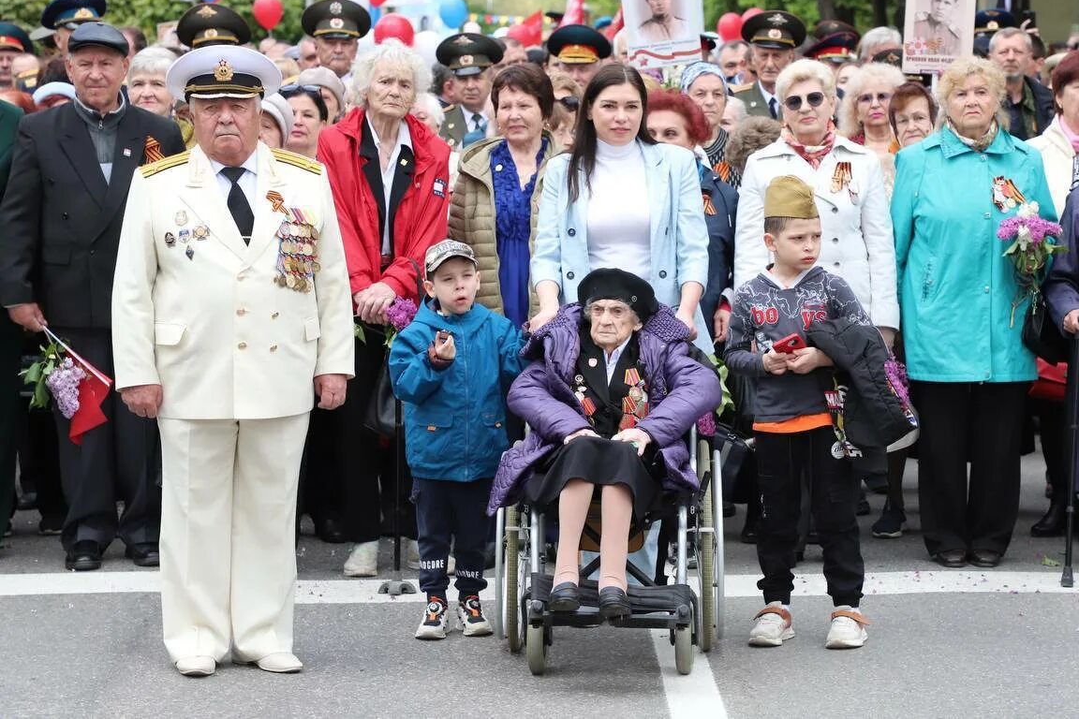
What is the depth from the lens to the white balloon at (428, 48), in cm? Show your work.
Edge pixels: (428, 30), (428, 68)
True size across the view: about 36.5 cm
Size in the image = 68 - 30 = 38 px
Focal length: about 1920 px
Depth = focal length * true size / size in the image = 1920 * 36.5 / 38 = 1844.2 cm
